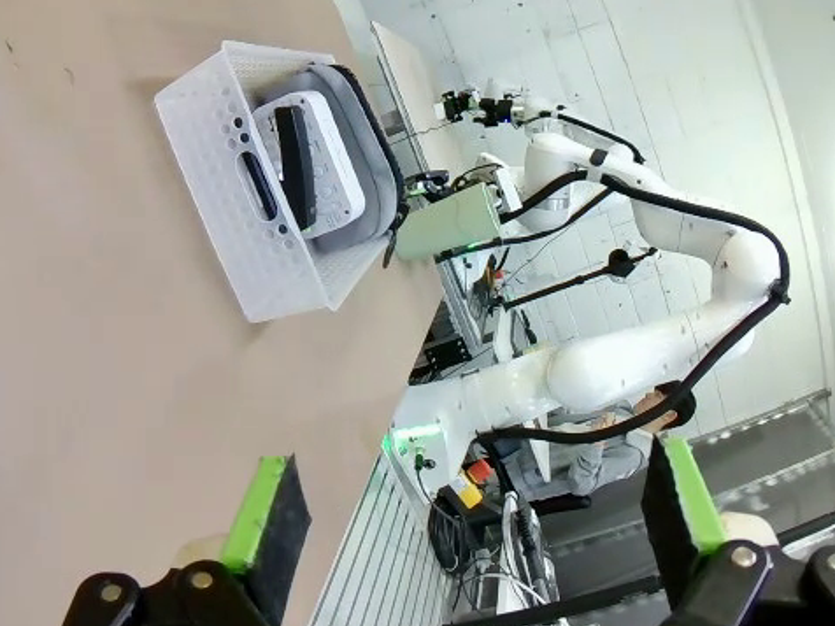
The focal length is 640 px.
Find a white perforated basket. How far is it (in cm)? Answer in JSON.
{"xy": [279, 276], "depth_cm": 45.9}
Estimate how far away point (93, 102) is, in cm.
37.0
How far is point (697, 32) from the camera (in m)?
3.141
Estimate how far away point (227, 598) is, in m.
0.086
